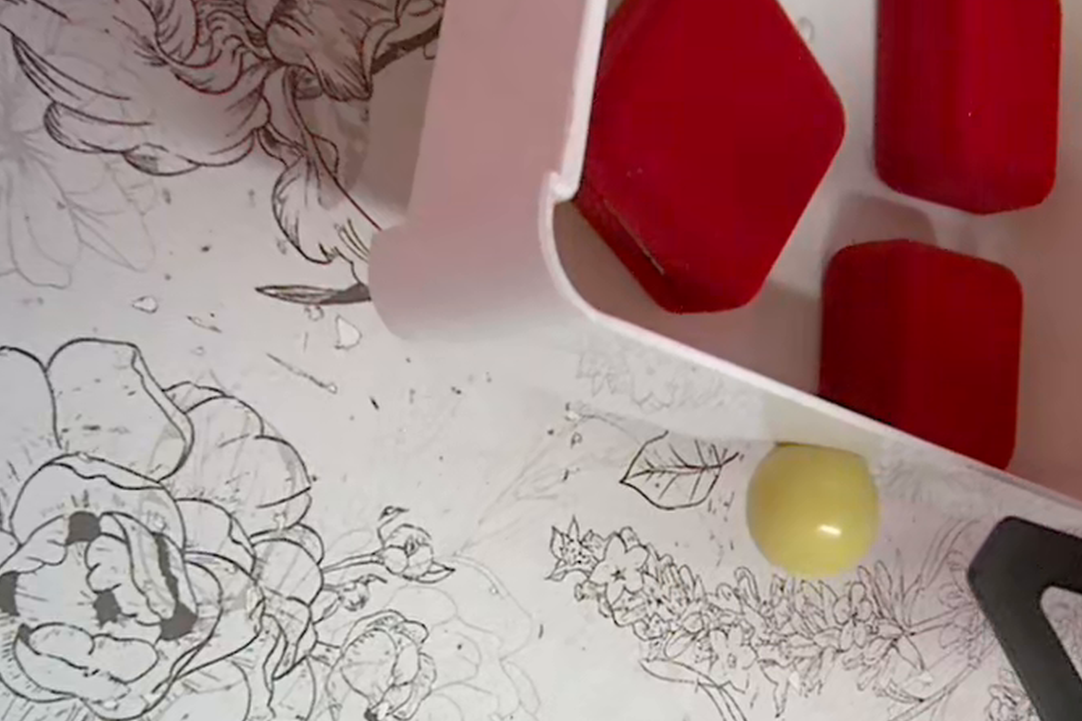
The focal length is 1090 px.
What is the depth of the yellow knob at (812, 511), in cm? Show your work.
Real size ≈ 2.9 cm
Edges: (746, 502), (879, 521)
Size in the image = √((879 - 746)² + (521 - 502)²) = 134 px
Depth = focal length × real size / size in the image = 1090 × 2.9 / 134 = 23.6 cm
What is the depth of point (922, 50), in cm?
26.4
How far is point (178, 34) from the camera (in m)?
0.254
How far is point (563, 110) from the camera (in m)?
0.158
